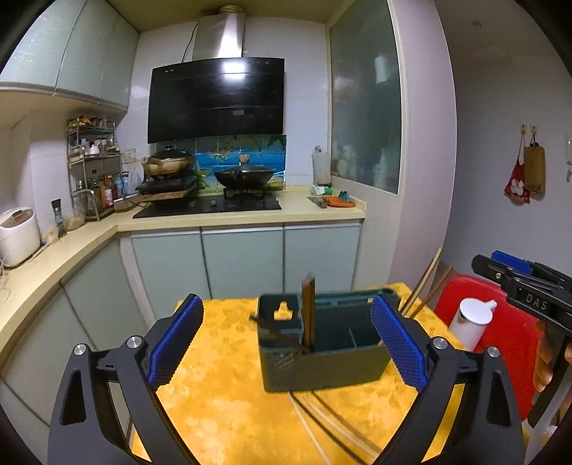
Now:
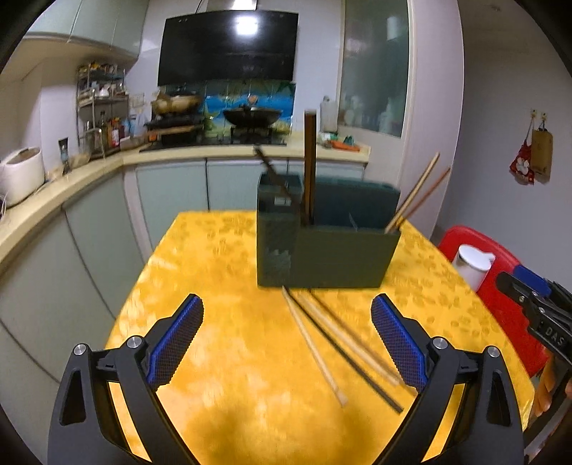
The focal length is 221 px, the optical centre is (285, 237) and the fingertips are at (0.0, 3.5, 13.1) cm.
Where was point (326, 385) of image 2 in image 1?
out of view
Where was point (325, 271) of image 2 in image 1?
[327, 378]
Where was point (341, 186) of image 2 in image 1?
[340, 307]
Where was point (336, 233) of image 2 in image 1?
[335, 354]
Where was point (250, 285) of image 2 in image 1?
[257, 391]
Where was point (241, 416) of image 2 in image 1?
out of view
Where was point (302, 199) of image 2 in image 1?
[303, 338]
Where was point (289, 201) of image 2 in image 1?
[289, 341]
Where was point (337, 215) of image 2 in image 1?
[337, 332]
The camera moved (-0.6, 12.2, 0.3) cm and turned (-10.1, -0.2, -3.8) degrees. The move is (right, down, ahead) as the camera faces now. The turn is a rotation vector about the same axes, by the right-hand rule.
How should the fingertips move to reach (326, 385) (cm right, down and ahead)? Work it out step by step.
Same point in image 1: out of view, so can't triangulate
Depth by eye ≈ 20.7 cm
Right of the camera ≈ 4.7 cm
Down from the camera ≈ 16.8 cm
Offset = (right, down, depth) − fingertips = (4.7, 16.8, 20.7) − (0.0, 3.5, 13.1) = (4.7, 13.3, 7.6) cm
Between the fingers? no
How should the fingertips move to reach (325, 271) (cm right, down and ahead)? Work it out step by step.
Same point in image 1: (327, 378)
Lens distortion: too large to triangulate
Depth by eye ≈ 32.3 cm
Right of the camera = (x − centre x) × depth / focal length = (325 − 285) × 32.3 / 221 = 5.8 cm
Down from the camera = (y − centre y) × depth / focal length = (271 − 237) × 32.3 / 221 = 5.0 cm
Offset = (right, down, depth) − fingertips = (5.8, 5.0, 32.3) − (0.0, 3.5, 13.1) = (5.8, 1.5, 19.2) cm
Between the fingers? no
